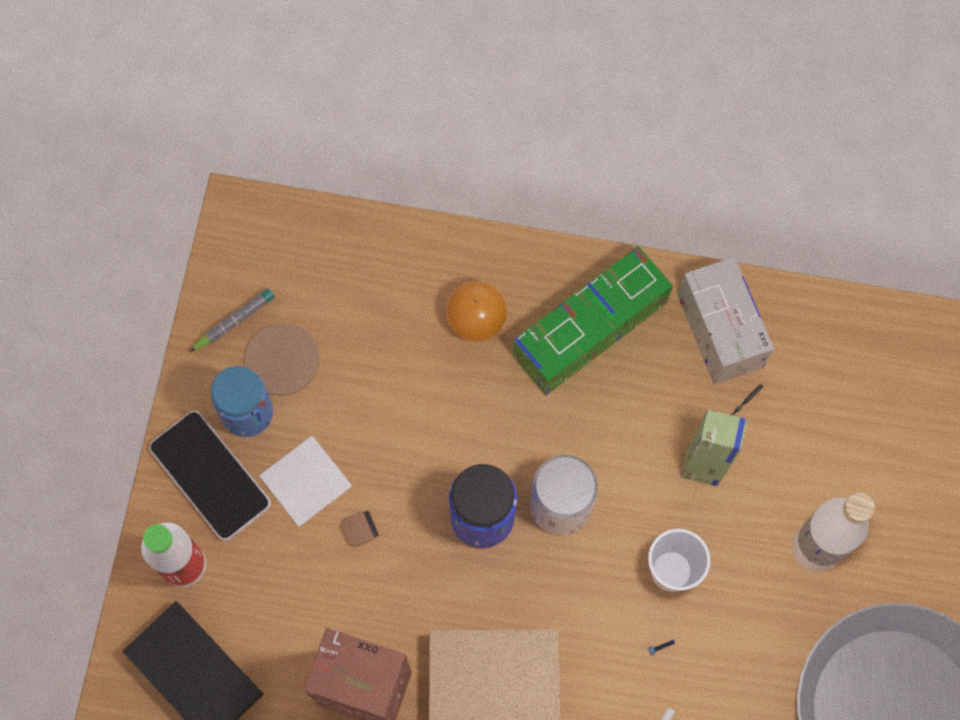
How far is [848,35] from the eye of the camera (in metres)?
2.993

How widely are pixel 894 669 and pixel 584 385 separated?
494 millimetres

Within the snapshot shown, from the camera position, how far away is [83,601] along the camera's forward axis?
8.827 feet

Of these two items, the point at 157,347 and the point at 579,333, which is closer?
the point at 579,333

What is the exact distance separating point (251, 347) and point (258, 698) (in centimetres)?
42.6

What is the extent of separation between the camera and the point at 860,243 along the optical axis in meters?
2.876

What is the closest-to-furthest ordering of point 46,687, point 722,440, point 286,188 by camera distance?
point 722,440 → point 286,188 → point 46,687

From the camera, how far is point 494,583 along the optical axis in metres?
1.956

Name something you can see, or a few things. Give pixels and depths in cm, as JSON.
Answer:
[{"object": "box", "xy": [191, 668], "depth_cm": 190.4}]

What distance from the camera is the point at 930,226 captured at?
2.885m

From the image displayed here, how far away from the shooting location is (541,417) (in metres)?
2.015

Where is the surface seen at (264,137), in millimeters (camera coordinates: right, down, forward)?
(-382, -394, 2931)

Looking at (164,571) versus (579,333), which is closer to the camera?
(164,571)

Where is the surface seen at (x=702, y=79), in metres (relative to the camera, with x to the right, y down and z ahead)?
(0.399, -0.503, 2.966)

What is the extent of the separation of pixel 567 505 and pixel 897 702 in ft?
1.476

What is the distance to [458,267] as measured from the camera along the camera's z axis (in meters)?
2.072

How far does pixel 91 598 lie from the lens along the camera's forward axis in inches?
105.98

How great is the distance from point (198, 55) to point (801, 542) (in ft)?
5.163
